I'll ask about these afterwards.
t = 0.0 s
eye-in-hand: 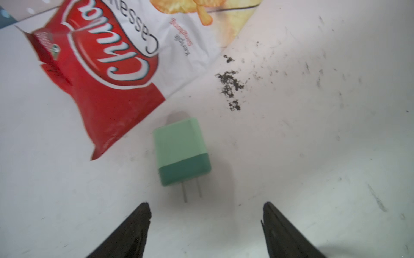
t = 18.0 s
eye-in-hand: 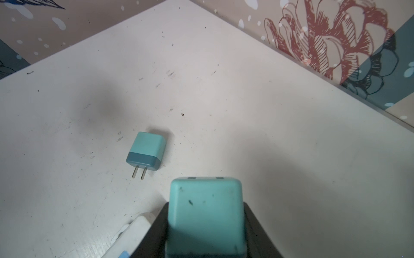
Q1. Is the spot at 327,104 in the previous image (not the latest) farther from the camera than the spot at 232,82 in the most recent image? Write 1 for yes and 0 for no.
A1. 0

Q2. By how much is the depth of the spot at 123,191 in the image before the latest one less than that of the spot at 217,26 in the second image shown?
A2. 242 millimeters

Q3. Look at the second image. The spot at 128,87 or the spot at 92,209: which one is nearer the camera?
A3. the spot at 92,209

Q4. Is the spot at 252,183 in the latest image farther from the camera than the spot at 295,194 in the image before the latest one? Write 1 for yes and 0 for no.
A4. 1

